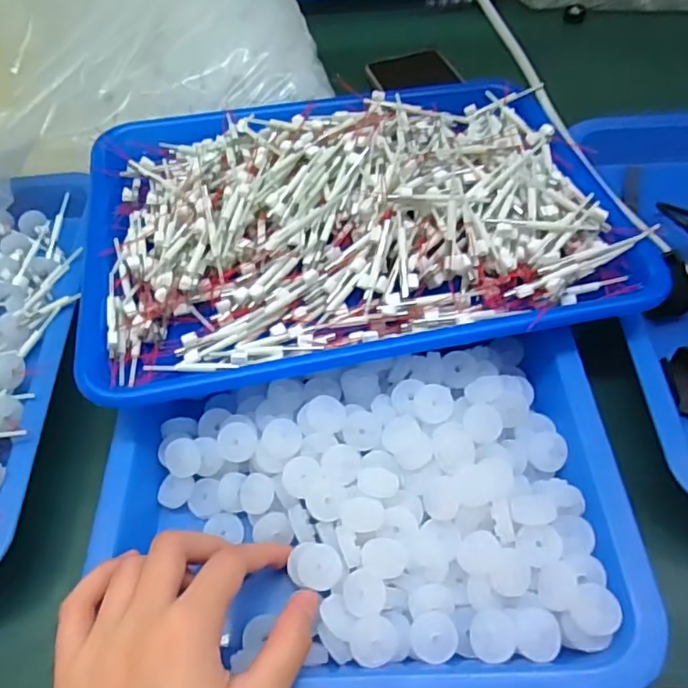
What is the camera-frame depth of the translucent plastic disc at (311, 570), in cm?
29.5
